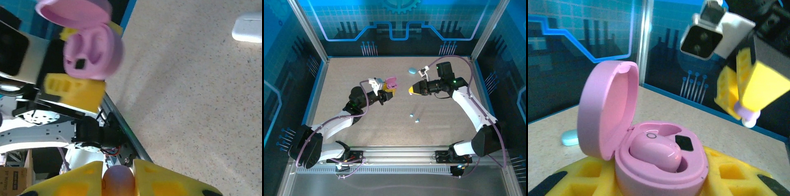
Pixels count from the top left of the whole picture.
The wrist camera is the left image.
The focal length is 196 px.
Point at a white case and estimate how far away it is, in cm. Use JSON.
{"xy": [253, 27], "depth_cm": 29.1}
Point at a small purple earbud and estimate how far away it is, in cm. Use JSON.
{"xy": [118, 189], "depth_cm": 7.9}
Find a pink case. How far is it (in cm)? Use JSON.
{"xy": [90, 51], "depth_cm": 13.9}
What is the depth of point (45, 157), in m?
2.408
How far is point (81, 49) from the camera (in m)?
0.145
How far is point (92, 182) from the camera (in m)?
0.068
